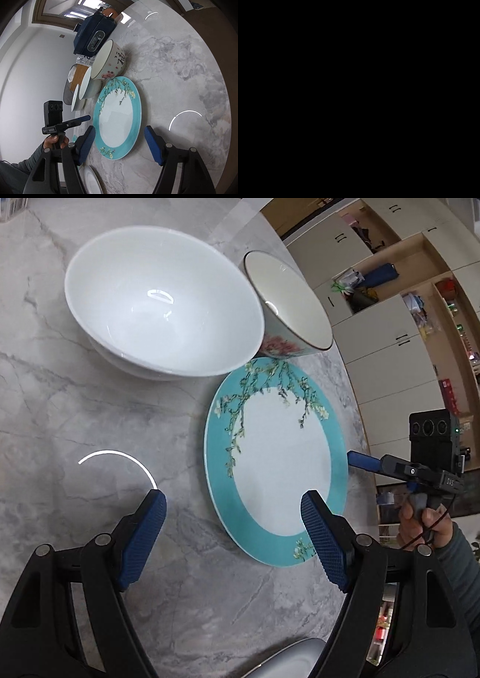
Compute the depth of the marble tabletop located at (x=178, y=67) in camera coordinates. Measure in inches.
Answer:
around 4.1 inches
i need the depth for the dark blue appliance located at (x=93, y=34)
Measure in inches.
Answer:
around 15.1 inches
Estimate the distance between the camera and the flowered bowl located at (x=108, y=60). Measure in inches.
Answer:
around 6.5 inches
